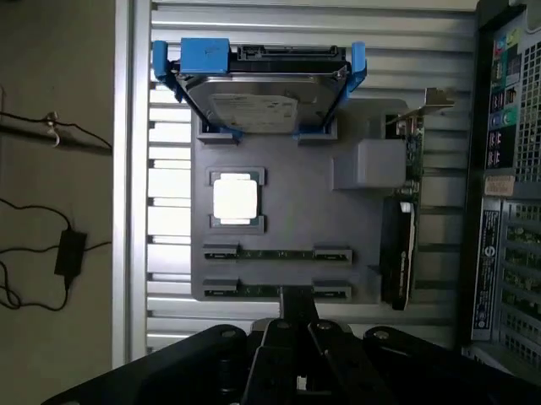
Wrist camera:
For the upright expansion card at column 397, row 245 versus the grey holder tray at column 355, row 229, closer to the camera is the upright expansion card.
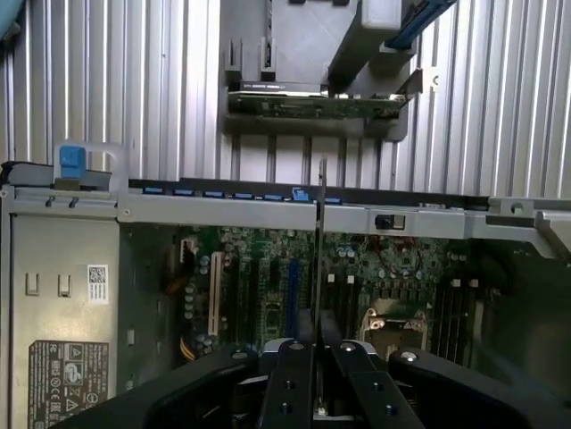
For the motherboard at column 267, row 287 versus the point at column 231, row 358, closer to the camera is the point at column 231, row 358.
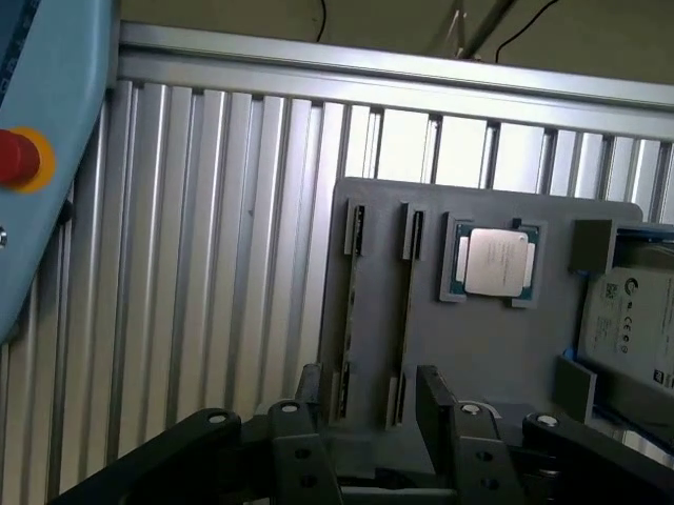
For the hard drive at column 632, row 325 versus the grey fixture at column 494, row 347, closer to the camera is the hard drive.
